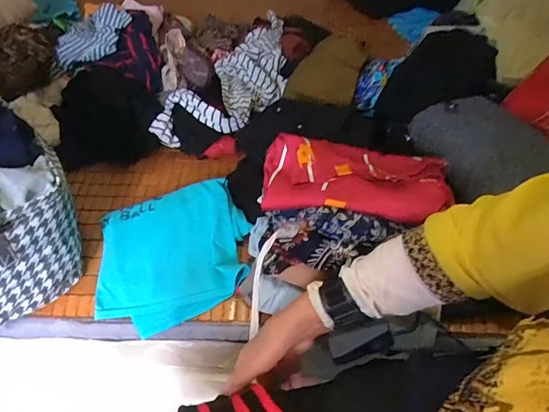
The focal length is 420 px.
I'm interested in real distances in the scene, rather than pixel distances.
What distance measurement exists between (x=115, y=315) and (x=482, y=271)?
20.24 inches

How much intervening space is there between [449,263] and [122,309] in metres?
0.47

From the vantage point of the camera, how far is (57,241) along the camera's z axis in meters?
0.60

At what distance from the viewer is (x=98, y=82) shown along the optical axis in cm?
90.1

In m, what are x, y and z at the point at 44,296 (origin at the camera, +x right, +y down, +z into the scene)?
(-0.350, 0.137, 0.624)

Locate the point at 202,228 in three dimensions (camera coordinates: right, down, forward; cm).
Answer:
(-12.1, 3.8, 70.5)

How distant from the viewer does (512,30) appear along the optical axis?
41.22 inches

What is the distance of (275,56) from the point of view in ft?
3.41

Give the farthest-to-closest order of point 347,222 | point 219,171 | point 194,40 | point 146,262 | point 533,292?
point 194,40 → point 219,171 → point 146,262 → point 347,222 → point 533,292

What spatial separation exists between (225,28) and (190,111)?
35.3 centimetres

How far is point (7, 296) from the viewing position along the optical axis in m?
0.57

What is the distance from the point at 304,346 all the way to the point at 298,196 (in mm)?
193

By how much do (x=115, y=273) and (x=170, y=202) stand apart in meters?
0.15

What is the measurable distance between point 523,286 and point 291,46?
2.759 ft

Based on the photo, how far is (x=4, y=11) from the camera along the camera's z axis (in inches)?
41.47

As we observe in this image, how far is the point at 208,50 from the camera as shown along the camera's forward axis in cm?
101.8

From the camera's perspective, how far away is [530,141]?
0.68 metres

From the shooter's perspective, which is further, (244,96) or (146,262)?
(244,96)

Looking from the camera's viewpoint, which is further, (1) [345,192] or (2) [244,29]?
(2) [244,29]

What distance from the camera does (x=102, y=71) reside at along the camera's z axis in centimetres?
91.1

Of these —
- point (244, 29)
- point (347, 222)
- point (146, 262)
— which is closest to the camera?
point (347, 222)

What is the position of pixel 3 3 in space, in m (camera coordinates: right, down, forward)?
(-0.696, -0.519, 1.047)

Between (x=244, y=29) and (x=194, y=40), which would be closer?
(x=194, y=40)
